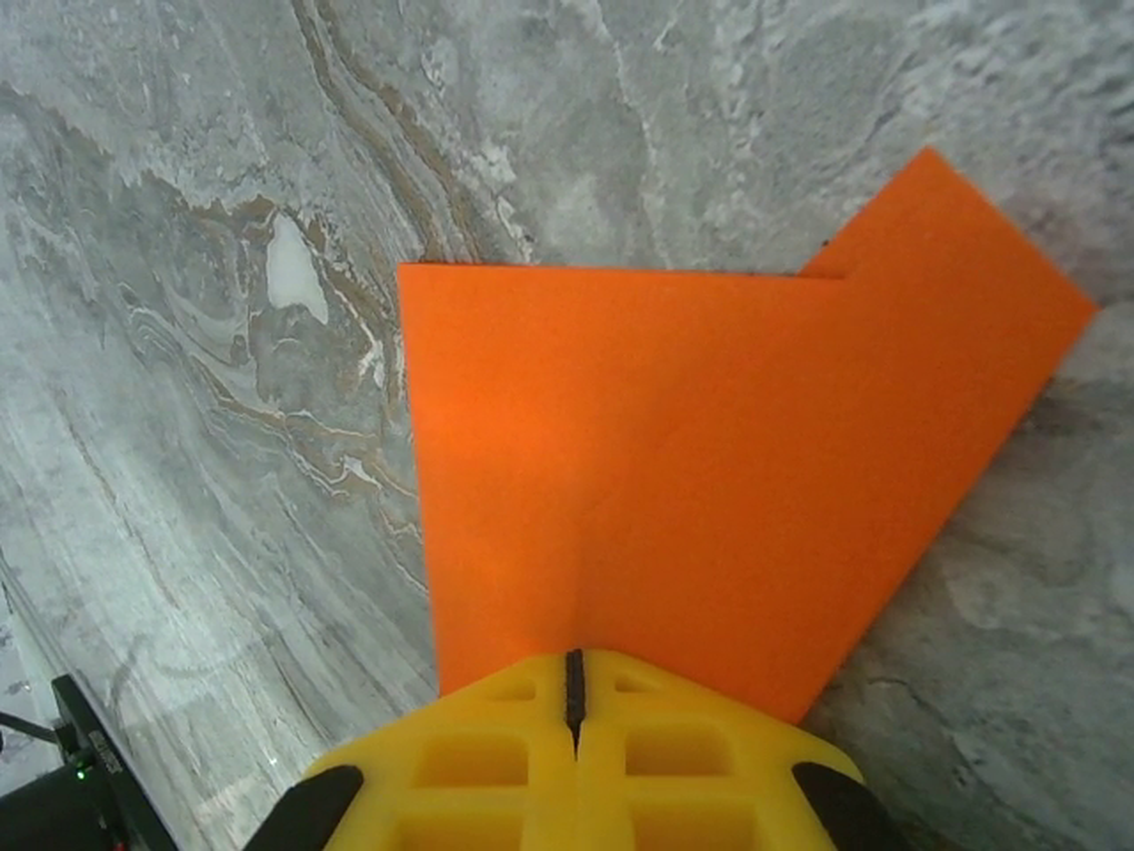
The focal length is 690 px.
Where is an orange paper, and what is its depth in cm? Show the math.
Position in the image: (686, 470)
Opposite edges: (719, 275), (811, 700)
Apparent size = sqrt((811 - 719)**2 + (700 - 275)**2) = 435 px
Physical size ~ 4.4 cm
Depth = focal length * physical size / apparent size = 690 * 4.4 / 435 = 7.0 cm
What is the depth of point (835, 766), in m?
0.062
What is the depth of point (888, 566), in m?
0.063
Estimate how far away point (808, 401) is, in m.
0.064
